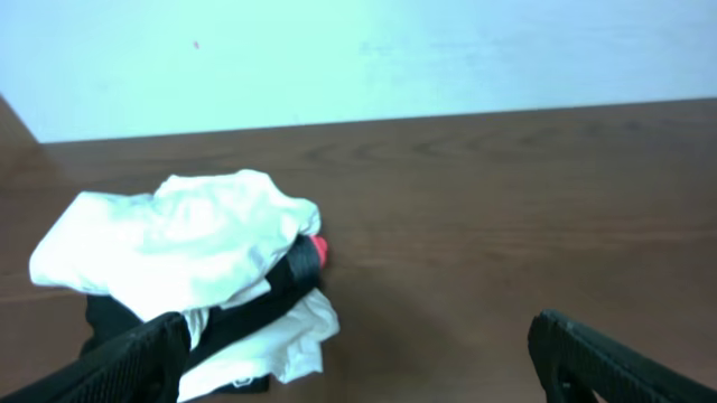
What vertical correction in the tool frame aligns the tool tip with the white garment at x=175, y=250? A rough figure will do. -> Go 10 cm down.
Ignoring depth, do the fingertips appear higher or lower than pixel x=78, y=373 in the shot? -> The fingertips are higher in the shot.
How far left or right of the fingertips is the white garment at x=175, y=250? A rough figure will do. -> 16 cm to the left or so.
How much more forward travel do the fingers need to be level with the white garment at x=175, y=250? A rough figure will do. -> Approximately 19 cm.
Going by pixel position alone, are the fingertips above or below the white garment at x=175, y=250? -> The fingertips appear below the white garment at x=175, y=250 in the picture.
